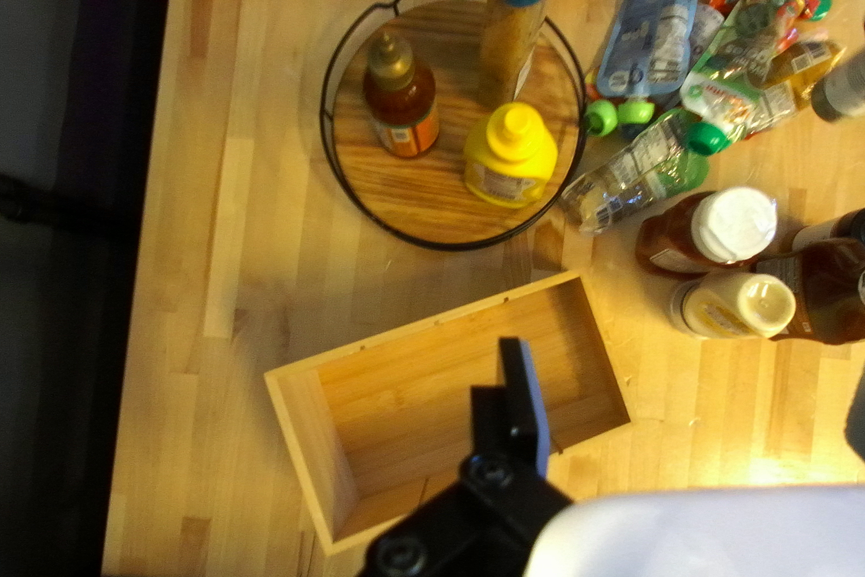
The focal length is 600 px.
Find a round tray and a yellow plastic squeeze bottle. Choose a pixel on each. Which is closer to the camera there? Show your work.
Round tray: at (408, 192), depth ≈ 55.2 cm
Yellow plastic squeeze bottle: at (510, 150), depth ≈ 41.1 cm
Comparison: 41.1 < 55.2
Closer to the camera: yellow plastic squeeze bottle
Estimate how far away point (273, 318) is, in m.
0.577
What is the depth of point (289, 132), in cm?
58.0
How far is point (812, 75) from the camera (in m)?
0.542
